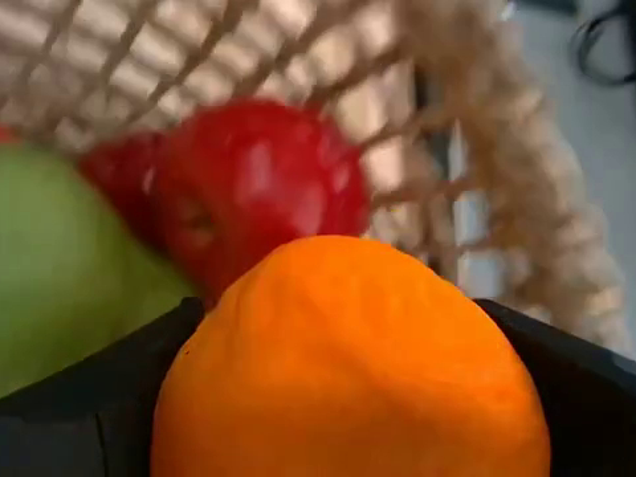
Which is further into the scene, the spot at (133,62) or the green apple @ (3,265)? Seen from the camera, of the spot at (133,62) and the green apple @ (3,265) the further one is the spot at (133,62).
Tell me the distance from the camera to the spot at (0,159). The distance from the camera to the spot at (0,159) comes out to 13.0 cm.
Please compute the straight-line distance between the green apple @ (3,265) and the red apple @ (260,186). Straight-line distance, the green apple @ (3,265) to the red apple @ (260,186): 7.7 cm.
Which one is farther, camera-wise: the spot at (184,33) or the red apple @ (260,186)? From the camera's viewpoint, the farther of the spot at (184,33) and the red apple @ (260,186) is the spot at (184,33).
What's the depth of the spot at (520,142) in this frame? Measured from the camera, the spot at (520,142) is 12.0 cm away.
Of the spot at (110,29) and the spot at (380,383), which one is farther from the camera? As for the spot at (380,383) and the spot at (110,29), the farther away is the spot at (110,29).
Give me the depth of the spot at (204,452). The camera depth at the spot at (204,452) is 6.5 cm.
